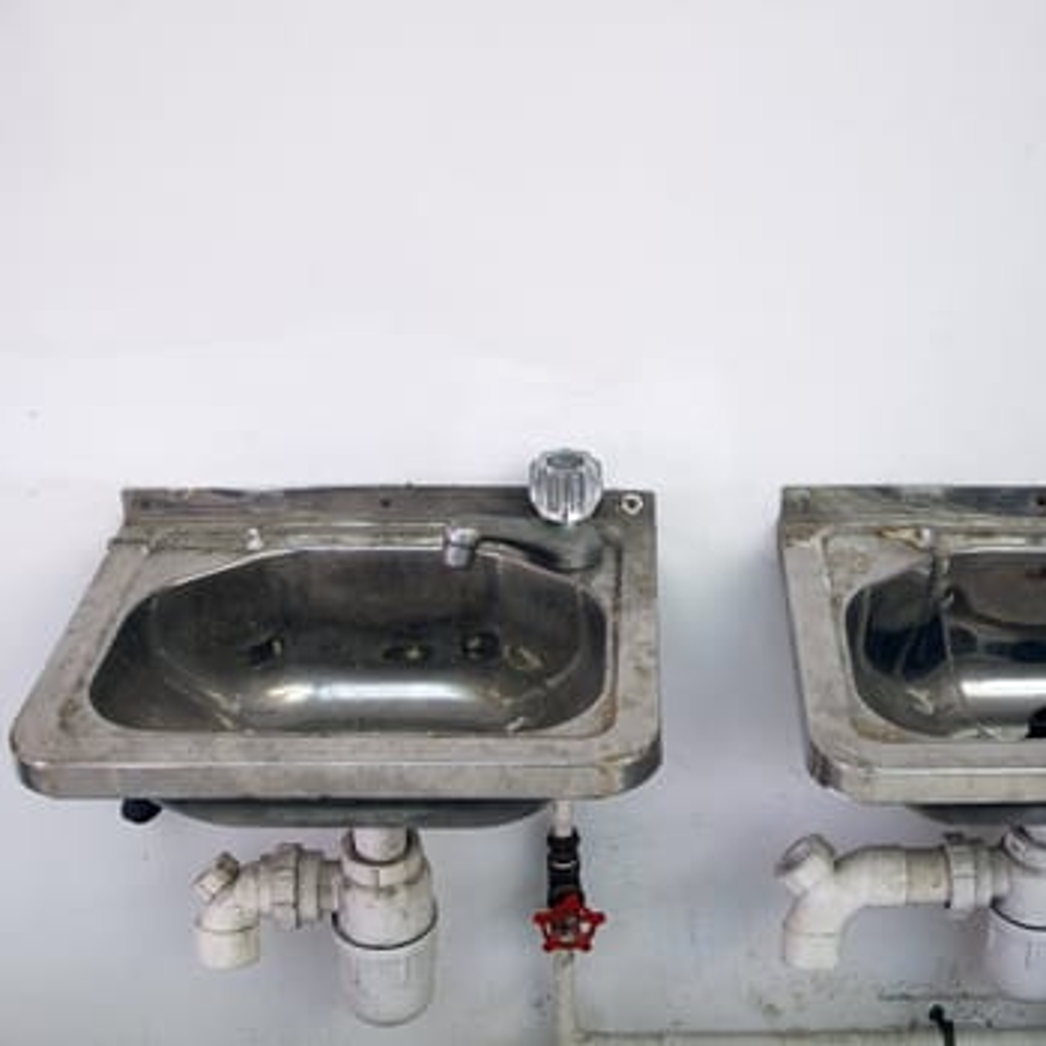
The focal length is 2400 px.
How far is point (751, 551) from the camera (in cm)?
183.0
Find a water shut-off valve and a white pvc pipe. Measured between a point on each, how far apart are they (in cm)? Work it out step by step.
Water shut-off valve: at (566, 901), depth ≈ 185.3 cm
White pvc pipe: at (850, 892), depth ≈ 182.8 cm
Difference across the image ≈ 21.8 cm
Depth difference = 185.3 − 182.8 = 2.5 cm
Total distance = √(difference across the image² + depth difference²) = √(21.8² + 2.5²) = 21.9 cm
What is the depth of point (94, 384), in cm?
175.1
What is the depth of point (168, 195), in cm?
169.2
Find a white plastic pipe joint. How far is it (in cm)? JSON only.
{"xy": [960, 886], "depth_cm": 183.5}
